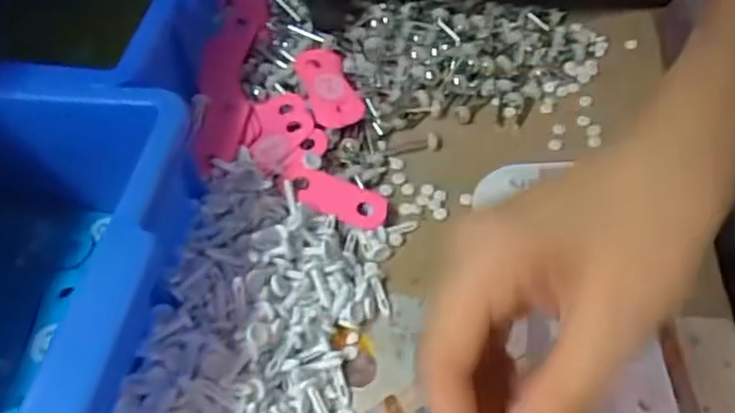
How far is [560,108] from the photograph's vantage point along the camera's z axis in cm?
41.6

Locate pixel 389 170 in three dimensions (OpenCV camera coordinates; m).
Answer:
(0.013, -0.021, 0.390)

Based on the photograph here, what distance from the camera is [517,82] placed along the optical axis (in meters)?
0.42

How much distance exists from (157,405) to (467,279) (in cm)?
15.1

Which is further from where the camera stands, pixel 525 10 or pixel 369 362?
pixel 525 10

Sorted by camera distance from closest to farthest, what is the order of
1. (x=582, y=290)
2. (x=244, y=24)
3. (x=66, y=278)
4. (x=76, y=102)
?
(x=582, y=290) < (x=76, y=102) < (x=66, y=278) < (x=244, y=24)

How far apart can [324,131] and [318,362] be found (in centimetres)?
13.8

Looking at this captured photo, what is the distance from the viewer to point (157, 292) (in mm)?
302

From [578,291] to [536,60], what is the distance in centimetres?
27.5

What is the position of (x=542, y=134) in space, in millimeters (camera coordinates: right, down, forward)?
(103, -43, 406)

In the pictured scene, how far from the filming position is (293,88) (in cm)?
40.8

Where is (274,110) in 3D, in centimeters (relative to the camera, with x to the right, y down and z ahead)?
(-5.5, -5.7, 39.3)

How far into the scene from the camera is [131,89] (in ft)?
0.97

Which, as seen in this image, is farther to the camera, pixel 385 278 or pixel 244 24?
pixel 244 24

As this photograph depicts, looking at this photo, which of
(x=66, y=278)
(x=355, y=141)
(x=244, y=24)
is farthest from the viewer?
(x=244, y=24)

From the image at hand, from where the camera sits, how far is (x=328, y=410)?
30.1cm

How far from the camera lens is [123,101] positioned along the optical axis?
291mm

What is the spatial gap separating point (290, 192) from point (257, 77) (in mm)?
104

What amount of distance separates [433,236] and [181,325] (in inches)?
5.56

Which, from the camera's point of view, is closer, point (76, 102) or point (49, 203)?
point (76, 102)

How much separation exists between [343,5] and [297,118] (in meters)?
0.09

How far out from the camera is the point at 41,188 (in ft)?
1.14

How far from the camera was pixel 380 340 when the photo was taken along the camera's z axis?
0.32 meters
